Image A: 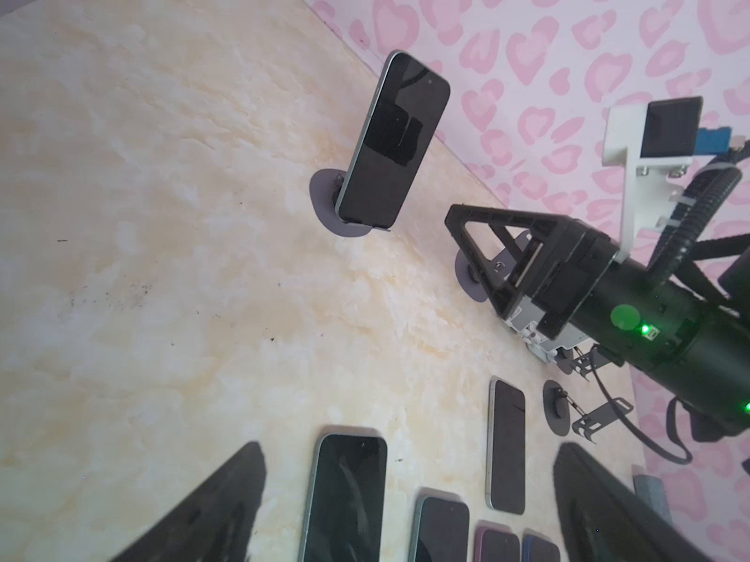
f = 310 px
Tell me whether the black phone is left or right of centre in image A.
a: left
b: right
b
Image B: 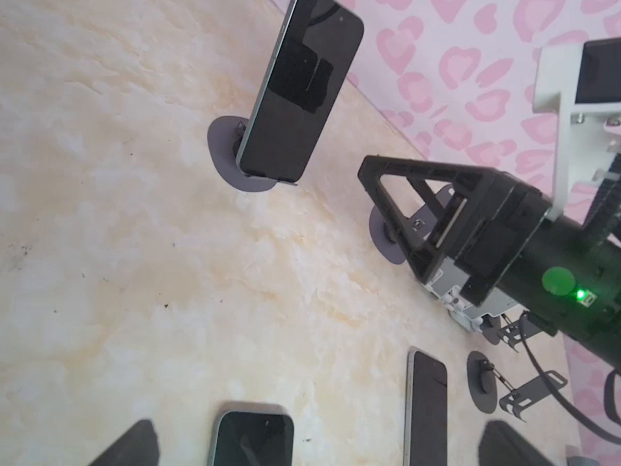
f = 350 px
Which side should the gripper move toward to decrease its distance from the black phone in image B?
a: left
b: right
b
